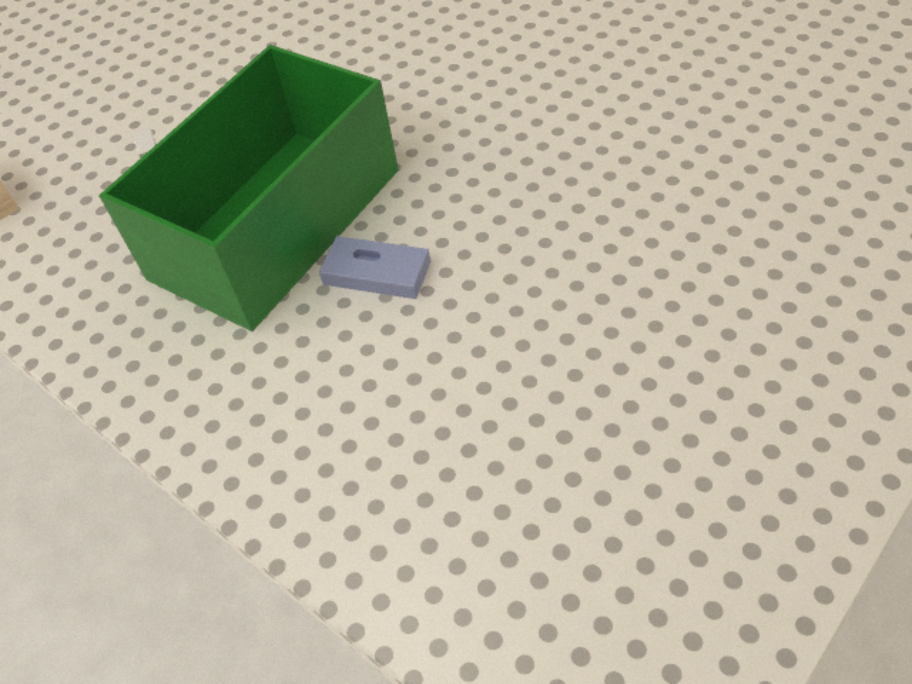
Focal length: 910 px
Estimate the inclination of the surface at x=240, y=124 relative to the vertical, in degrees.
0°.

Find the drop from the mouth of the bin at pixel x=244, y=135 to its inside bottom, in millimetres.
91mm.

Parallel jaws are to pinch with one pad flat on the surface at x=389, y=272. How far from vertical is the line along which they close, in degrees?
0°.

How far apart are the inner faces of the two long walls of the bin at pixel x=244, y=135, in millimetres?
107mm.

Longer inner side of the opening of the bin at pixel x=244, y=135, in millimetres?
194mm.

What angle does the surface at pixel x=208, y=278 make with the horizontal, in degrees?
90°.

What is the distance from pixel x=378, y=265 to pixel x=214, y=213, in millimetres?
171mm.

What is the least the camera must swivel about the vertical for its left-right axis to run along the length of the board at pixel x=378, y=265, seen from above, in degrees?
16°.

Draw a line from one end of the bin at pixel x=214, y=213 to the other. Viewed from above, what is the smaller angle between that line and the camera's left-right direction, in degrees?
58°.

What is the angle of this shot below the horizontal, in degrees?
52°.

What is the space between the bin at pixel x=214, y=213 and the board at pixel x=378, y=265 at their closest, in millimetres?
9mm.

